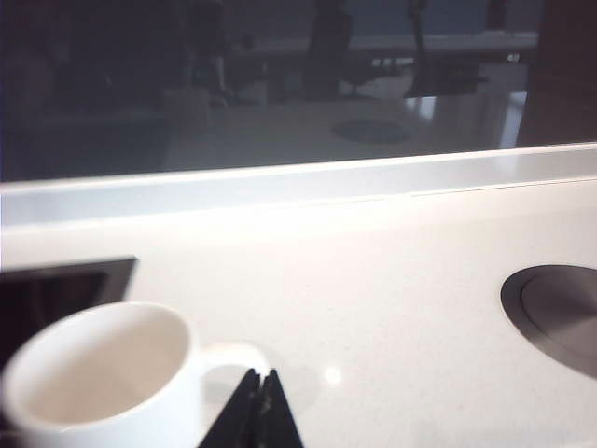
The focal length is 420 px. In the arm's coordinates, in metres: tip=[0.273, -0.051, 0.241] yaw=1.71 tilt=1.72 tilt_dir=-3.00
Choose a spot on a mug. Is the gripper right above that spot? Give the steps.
Mug: at (86, 368)
Where the gripper would land: below the picture
Offset right in the picture ≈ -0.114 m
Offset up in the picture ≈ 0.108 m
Picture right, in the arm's axes = (cos(yaw), sin(yaw)) = (cos(1.71), sin(1.71)) = (-0.139, 0.990)
Picture up, in the arm's axes = (-sin(yaw), cos(yaw)) = (-0.990, -0.139)
Move = offset right × picture right + offset up × picture up = -0.114 × (-0.139, 0.990) + 0.108 × (-0.990, -0.139) = (-0.091, -0.128) m
Target = tip + move = (0.273, -0.051) + (-0.091, -0.128) = (0.182, -0.179) m
Distance to move = √((-0.091)² + (-0.128)²) = 0.157 m
Lined up (within 0.02 m)? 0.157 ≥ 0.02, so no
